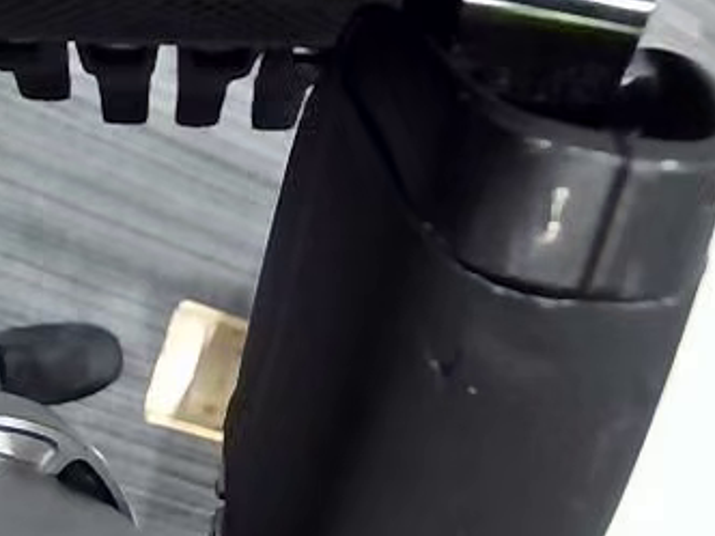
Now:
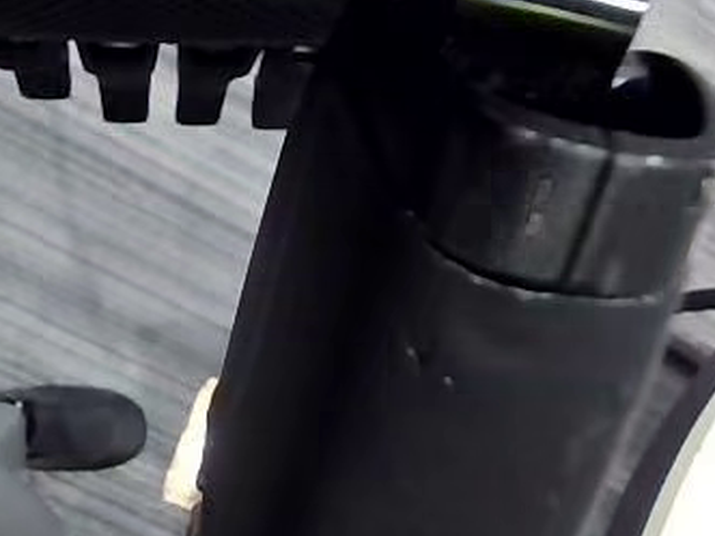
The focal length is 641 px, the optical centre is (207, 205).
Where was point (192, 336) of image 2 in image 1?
[161, 261]
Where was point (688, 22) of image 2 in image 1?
out of view
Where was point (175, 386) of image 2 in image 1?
[148, 311]
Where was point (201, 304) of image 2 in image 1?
[167, 228]
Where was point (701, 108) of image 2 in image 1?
on the gripper
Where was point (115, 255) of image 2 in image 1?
[74, 186]
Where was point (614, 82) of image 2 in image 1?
on the gripper
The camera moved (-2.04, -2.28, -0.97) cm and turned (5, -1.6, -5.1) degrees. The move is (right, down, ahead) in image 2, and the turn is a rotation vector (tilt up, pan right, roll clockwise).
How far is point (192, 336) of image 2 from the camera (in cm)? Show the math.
Match in image 1: (161, 261)
Lens distortion: small
Without the rotation = (161, 261) rotated by (-5, 1.6, 5.1) degrees = (171, 314)
Disparity in y = 314 - 336 = -22 px
Pixels from centre = 314 - 205 = 109 px
Depth = (focal length × move down - pixels from centre × move ahead) / disparity = (641 × (-2.28) - 109 × (-0.97)) / (-22) = (-1461.48 - (-105.73)) / (-22) = -1355.75 / (-22) = 61.6 cm
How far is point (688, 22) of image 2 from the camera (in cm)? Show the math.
Match in image 1: out of view, so can't triangulate
Depth by eye ≈ 100.3 cm
